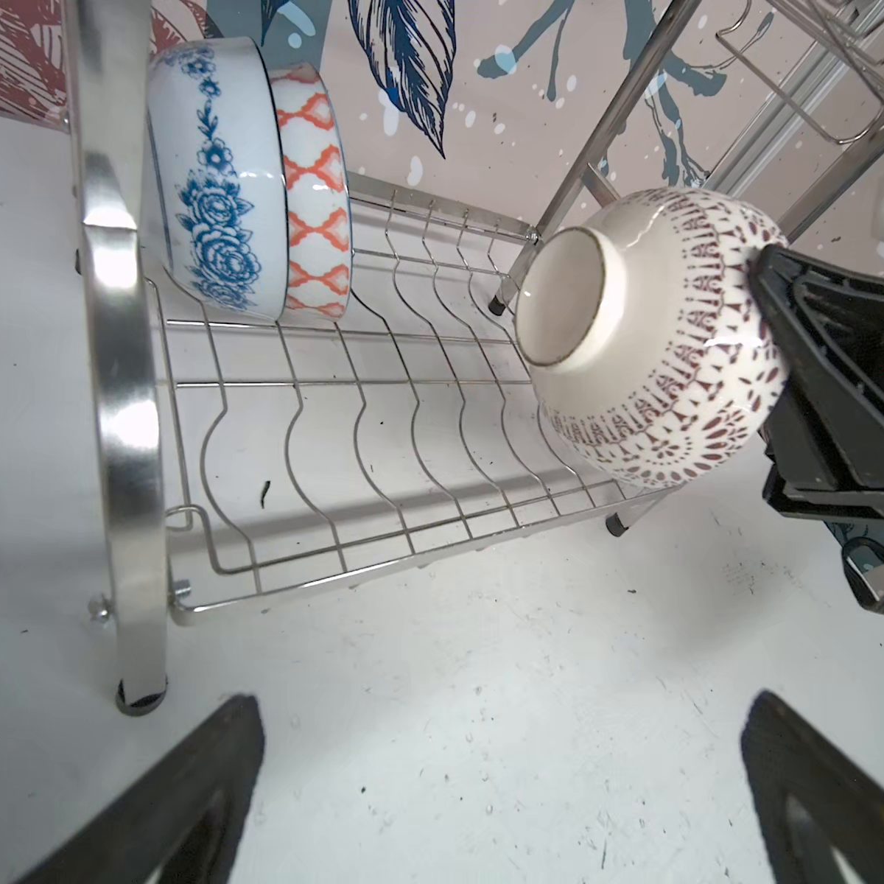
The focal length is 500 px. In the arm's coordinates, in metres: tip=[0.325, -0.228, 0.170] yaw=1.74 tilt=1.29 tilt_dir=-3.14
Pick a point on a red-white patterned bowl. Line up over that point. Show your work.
Red-white patterned bowl: pixel (313, 160)
Going straight down, the gripper lands at: (289, 845)
Gap right in the picture ≈ -0.079 m (as if seen from straight overhead; perspective puts the point's pixel right of the landing spot)
Gap up in the picture ≈ 0.195 m
Picture right, in the arm's axes = (cos(yaw), sin(yaw)) = (cos(1.74), sin(1.74)) = (-0.168, 0.986)
Picture up, in the arm's axes = (-sin(yaw), cos(yaw)) = (-0.986, -0.168)
Move = gap right * picture right + gap up * picture up = -0.079 * (-0.168, 0.986) + 0.195 * (-0.986, -0.168) = (-0.179, -0.111) m
Target = tip + move = (0.325, -0.228) + (-0.179, -0.111) = (0.146, -0.339) m
Distance to move = sqrt((-0.179)^2 + (-0.111)^2) = 0.211 m
Already lined up (within 0.02 m)? 0.211 >= 0.02, so no
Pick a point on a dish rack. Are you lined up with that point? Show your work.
Dish rack: pixel (362, 446)
Going straight down, the gripper lands at: (289, 845)
Gap right in the picture ≈ -0.008 m (as if seen from straight overhead; perspective puts the point's pixel right of the landing spot)
Gap up in the picture ≈ 0.185 m
Picture right, in the arm's axes = (cos(yaw), sin(yaw)) = (cos(1.74), sin(1.74)) = (-0.168, 0.986)
Picture up, in the arm's axes = (-sin(yaw), cos(yaw)) = (-0.986, -0.168)
Move = gap right * picture right + gap up * picture up = -0.008 * (-0.168, 0.986) + 0.185 * (-0.986, -0.168) = (-0.181, -0.039) m
Target = tip + move = (0.325, -0.228) + (-0.181, -0.039) = (0.144, -0.267) m
Distance to move = sqrt((-0.181)^2 + (-0.039)^2) = 0.185 m
Lined up (within 0.02 m)? 0.185 >= 0.02, so no
